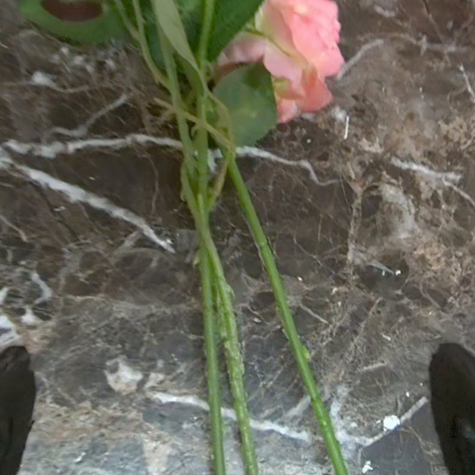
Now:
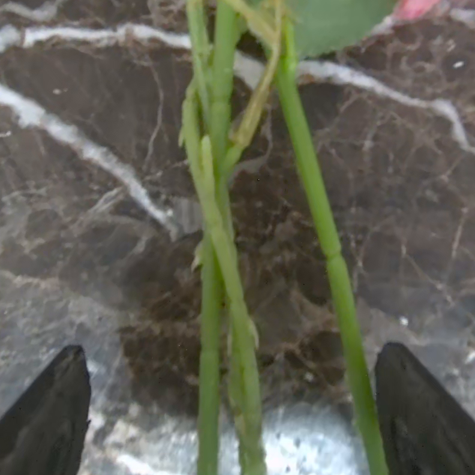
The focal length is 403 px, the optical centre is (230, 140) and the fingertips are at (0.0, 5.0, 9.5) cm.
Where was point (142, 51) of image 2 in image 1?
[142, 149]
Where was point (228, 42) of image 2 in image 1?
[199, 144]
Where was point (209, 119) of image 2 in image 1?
[198, 184]
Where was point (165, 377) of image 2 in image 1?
[177, 339]
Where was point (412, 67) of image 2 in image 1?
[287, 144]
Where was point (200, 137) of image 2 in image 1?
[195, 194]
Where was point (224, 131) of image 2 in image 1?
[206, 189]
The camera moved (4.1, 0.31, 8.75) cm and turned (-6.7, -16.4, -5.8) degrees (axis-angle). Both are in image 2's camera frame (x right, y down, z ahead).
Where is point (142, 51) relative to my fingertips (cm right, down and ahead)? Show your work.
Same point in image 1: (142, 149)
Lens distortion: small
With the camera's turn undone = (142, 149) rotated by (6.7, 16.4, 5.8) degrees = (260, 99)
Shift in x = 260 - 142 = 118 px
Pixels from centre = 260 - 230 = 30 px
Depth = (focal length * move right - pixels from centre * move ahead) / shift = (403 * 4.1 - 30 * 8.75) / 118 = (1652.3 - 262.5) / 118 = 1389.8 / 118 = 11.8 cm
Right of the camera ≈ -2.6 cm
Down from the camera ≈ -2.4 cm
Offset = (right, down, depth) - fingertips = (-2.6, -2.4, 11.8) - (0.0, 5.0, 9.5) = (-2.6, -7.4, 2.3) cm
Would closing now pinch that exact spot? no
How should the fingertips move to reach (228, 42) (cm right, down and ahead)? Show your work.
Same point in image 1: (199, 144)
Lens distortion: small
With the camera's turn undone = (199, 144) rotated by (6.7, 16.4, 5.8) degrees = (318, 99)
Shift in x = 318 - 228 = 90 px
Pixels from centre = 318 - 230 = 88 px
Depth = (focal length * move right - pixels from centre * move ahead) / shift = (403 * 4.1 - 88 * 8.75) / 90 = (1652.3 - 770) / 90 = 882.3 / 90 = 9.8 cm
Right of the camera ≈ 0.0 cm
Down from the camera ≈ -2.2 cm
Offset = (right, down, depth) - fingertips = (0.0, -2.2, 9.8) - (0.0, 5.0, 9.5) = (0.0, -7.2, 0.3) cm
Would closing now pinch that exact spot? no
